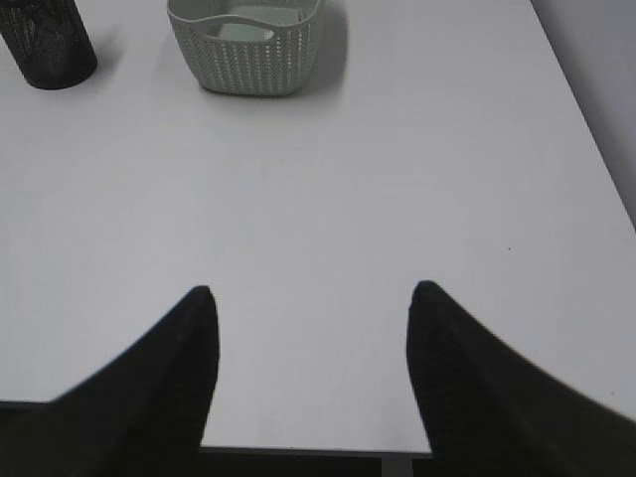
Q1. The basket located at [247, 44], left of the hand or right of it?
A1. Pretty sure it's left.

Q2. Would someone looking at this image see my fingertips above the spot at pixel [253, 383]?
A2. Yes.

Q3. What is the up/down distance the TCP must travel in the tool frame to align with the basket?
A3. Jog 0.034 m up.

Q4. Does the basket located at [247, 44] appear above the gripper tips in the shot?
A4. Yes.

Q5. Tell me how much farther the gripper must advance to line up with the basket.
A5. I'd say 0.385 m.

